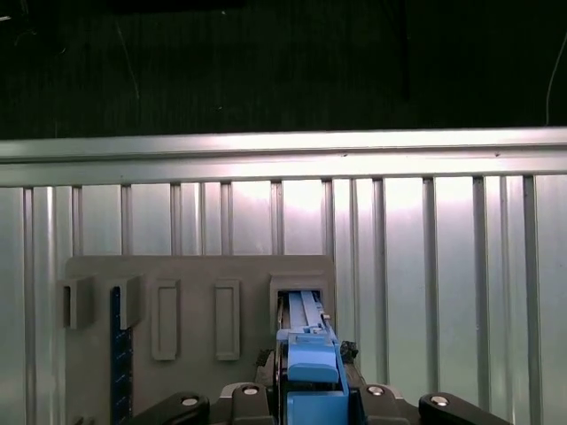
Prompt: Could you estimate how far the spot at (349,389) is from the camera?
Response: roughly 11.6 centimeters

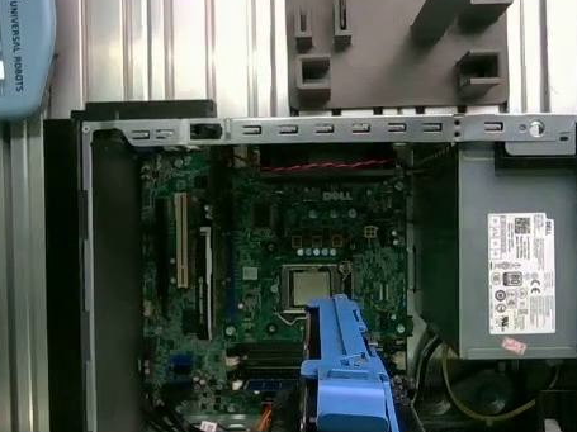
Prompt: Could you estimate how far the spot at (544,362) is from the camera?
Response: roughly 39.6 centimeters

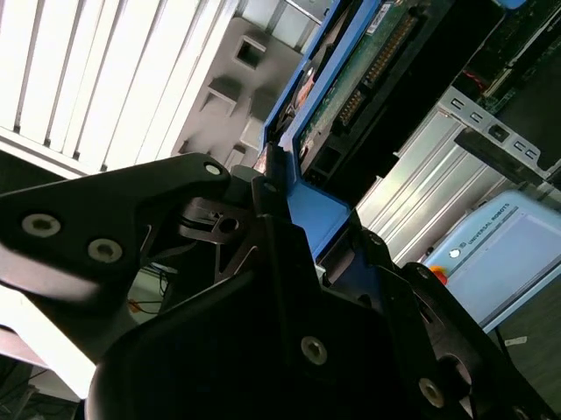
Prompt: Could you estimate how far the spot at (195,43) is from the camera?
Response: roughly 41.4 centimeters

